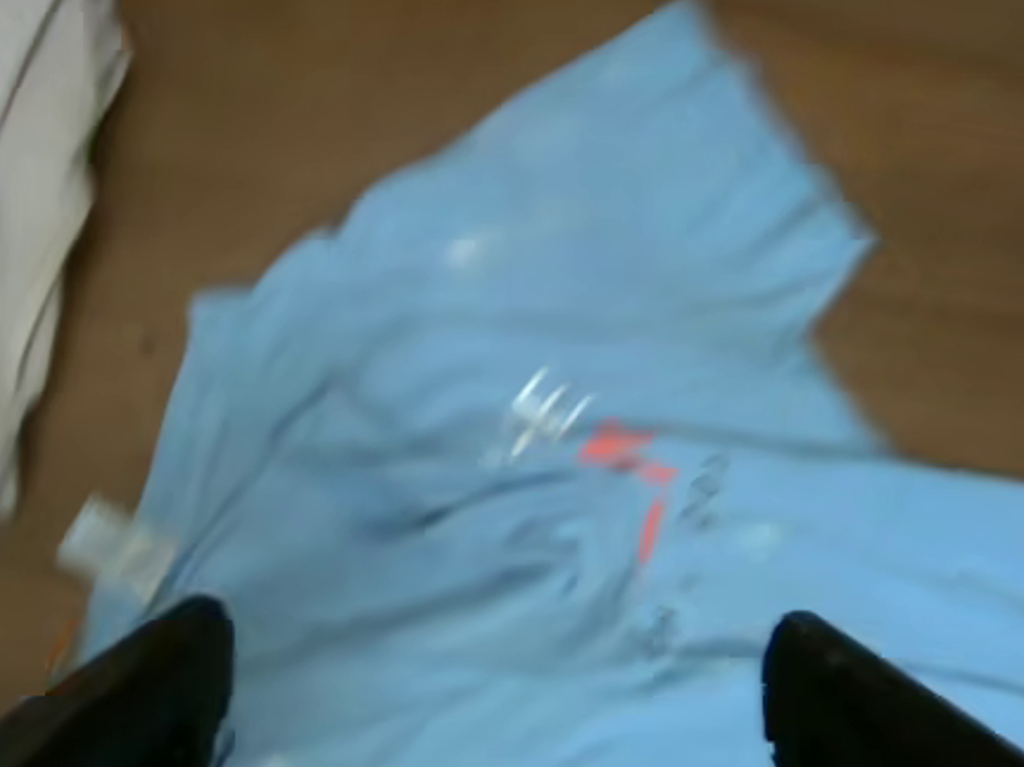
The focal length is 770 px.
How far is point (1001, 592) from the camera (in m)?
0.429
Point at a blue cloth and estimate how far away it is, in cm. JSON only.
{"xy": [604, 257], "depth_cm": 41.0}
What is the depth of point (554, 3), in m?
0.427
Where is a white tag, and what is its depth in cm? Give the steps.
Location: (112, 552)
Opposite edges: (71, 525), (162, 577)
Size in the image = sqrt((162 - 71)**2 + (577 - 525)**2) = 105 px
Physical size ~ 4.9 cm
Depth = focal length * physical size / size in the image = 770 * 4.9 / 105 = 35.9 cm
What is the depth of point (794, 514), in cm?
40.7
